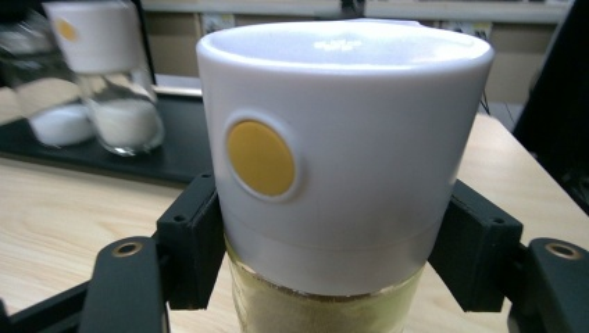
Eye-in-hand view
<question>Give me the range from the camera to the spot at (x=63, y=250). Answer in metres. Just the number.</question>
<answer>0.199</answer>
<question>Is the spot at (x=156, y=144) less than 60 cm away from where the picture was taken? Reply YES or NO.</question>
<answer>YES</answer>
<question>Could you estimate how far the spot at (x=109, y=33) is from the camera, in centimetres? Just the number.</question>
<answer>23.6</answer>
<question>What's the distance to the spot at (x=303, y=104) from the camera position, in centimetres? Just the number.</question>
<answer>3.8</answer>
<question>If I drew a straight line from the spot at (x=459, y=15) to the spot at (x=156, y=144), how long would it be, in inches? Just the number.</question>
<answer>58.0</answer>
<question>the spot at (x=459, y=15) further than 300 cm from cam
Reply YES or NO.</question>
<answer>NO</answer>
